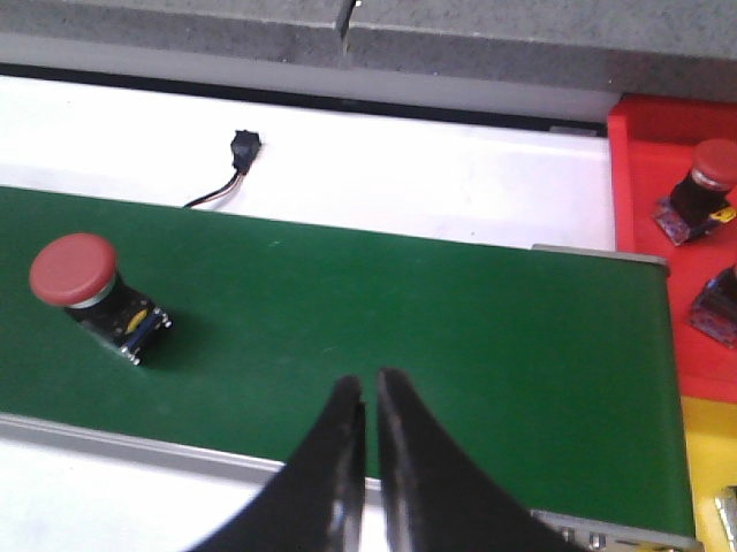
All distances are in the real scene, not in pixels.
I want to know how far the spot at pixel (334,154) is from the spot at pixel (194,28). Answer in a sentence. In the real scene, the spot at pixel (334,154) and the spot at pixel (194,28) are separated by 14.7 cm, point to point.
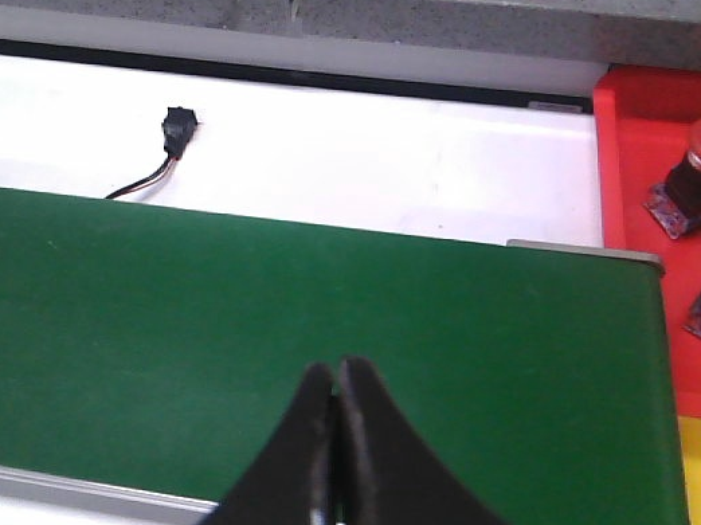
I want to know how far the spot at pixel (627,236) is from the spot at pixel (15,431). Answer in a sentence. In the real scene, the spot at pixel (627,236) and the spot at pixel (15,431) are separated by 36.9 cm, point to point.
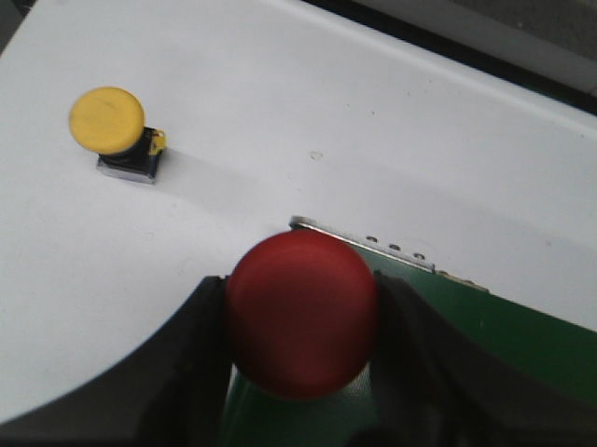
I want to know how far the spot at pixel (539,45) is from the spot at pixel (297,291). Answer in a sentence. In the real scene, the spot at pixel (539,45) and the spot at pixel (297,291) are separated by 30.3 cm, point to point.
